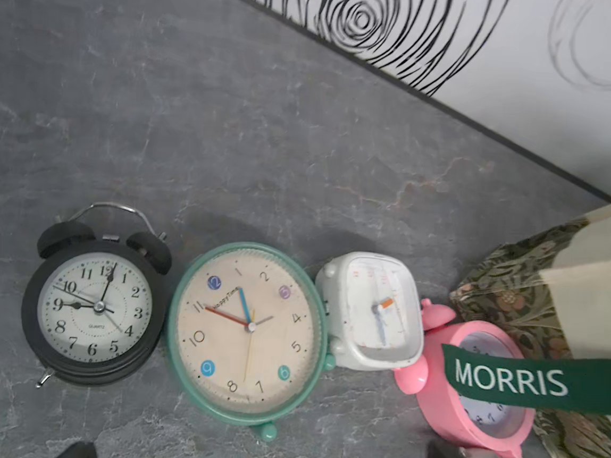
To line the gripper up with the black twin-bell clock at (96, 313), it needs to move 105 mm left.
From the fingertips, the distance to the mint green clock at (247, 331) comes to 172 mm.
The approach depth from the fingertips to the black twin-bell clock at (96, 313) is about 126 mm.
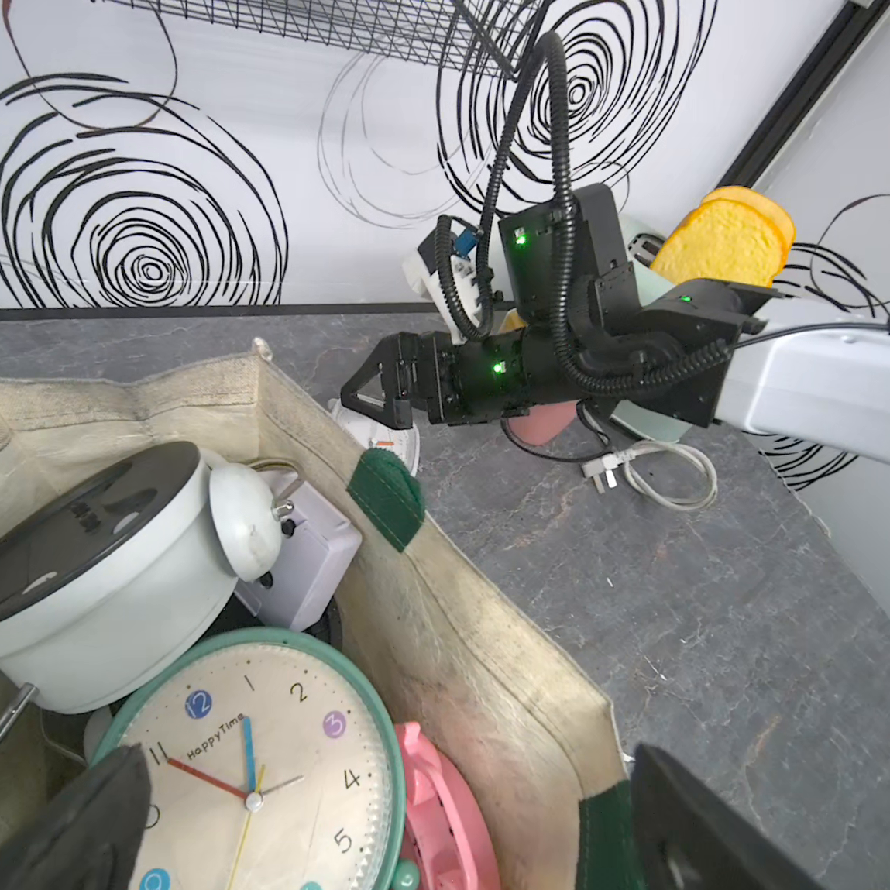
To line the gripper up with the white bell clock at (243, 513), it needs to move 59 mm left.
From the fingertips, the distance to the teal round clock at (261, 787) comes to 144 mm.
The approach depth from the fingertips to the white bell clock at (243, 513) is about 119 mm.
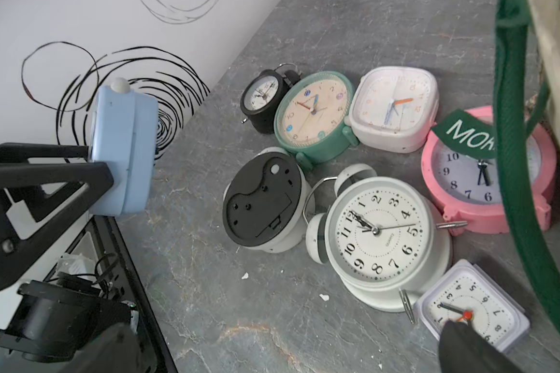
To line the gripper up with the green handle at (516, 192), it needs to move 137 mm right.
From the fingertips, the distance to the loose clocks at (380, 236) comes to 227 mm.
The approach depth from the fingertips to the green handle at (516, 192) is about 104 mm.
